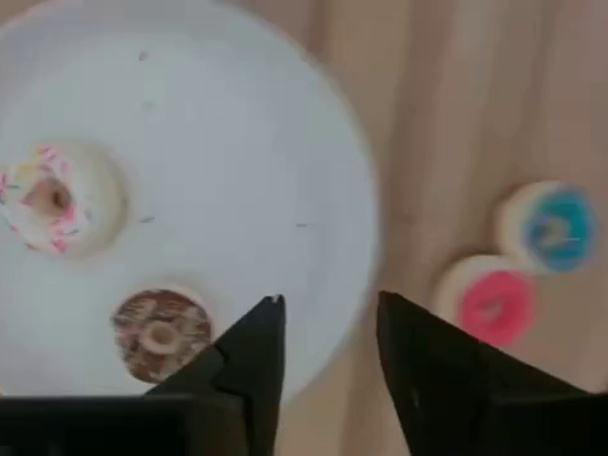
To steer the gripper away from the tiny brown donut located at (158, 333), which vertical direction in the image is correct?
up
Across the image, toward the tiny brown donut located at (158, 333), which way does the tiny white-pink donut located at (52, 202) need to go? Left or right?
right
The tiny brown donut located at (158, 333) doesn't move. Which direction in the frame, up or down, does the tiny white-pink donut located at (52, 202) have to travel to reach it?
down
